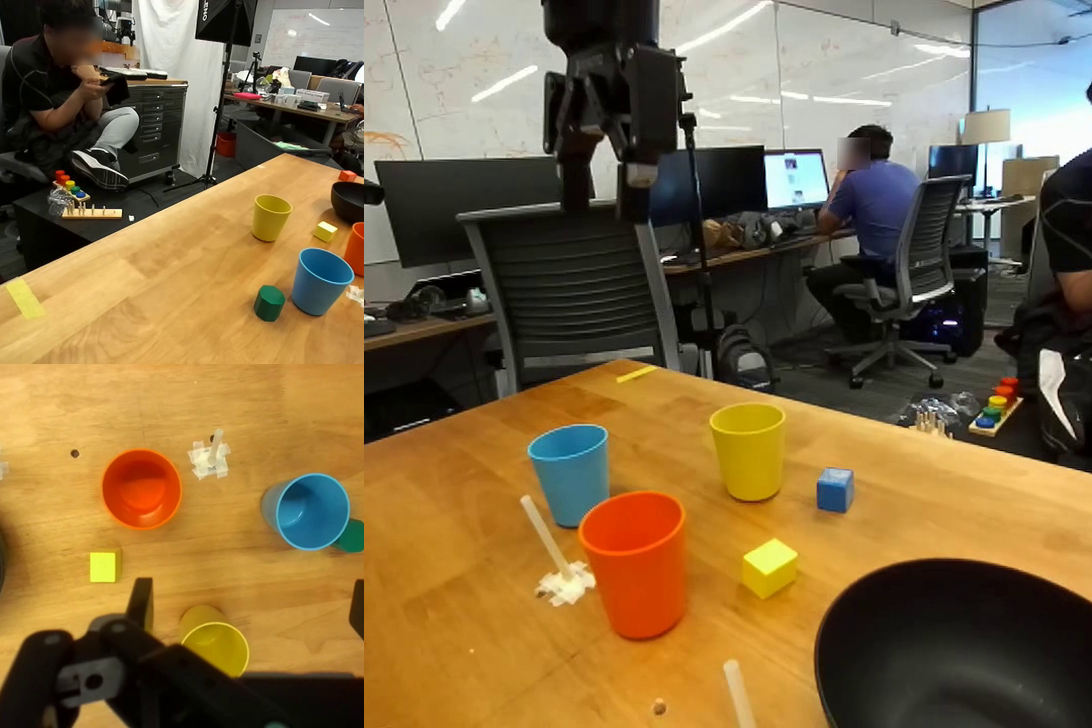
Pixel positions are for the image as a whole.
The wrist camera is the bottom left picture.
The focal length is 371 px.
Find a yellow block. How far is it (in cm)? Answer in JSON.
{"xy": [103, 567], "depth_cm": 42.1}
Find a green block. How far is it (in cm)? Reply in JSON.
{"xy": [354, 537], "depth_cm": 43.3}
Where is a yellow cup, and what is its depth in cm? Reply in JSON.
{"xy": [217, 646], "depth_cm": 46.1}
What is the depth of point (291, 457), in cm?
44.5
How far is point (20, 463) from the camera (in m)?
0.42
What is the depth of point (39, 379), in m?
0.40
